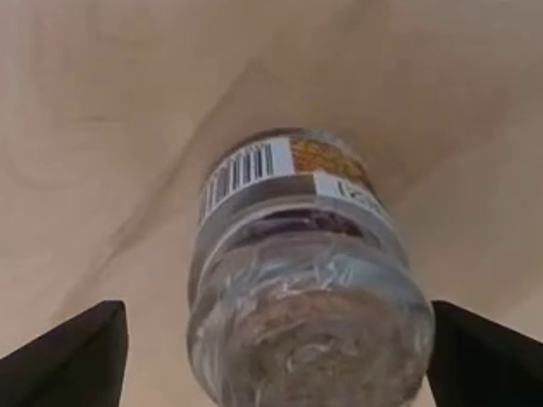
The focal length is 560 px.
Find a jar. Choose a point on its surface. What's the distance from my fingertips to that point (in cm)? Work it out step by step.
Where the fingertips would meet: at (273, 334), depth ≈ 11.0 cm
Jar: at (307, 304), depth ≈ 7.5 cm
Forward = object depth − fingertip depth = 7.5 − 11.0 = -3.5 cm
Right of the fingertips ≈ 0.1 cm
Down from the fingertips ≈ -1.0 cm
Straight-line distance = √(forward² + right² + down²) = √((-3.5)² + 0.1² + (-1.0)²) = 3.6 cm
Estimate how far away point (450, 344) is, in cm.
9.5
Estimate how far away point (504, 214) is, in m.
0.13
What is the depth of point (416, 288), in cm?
8.0
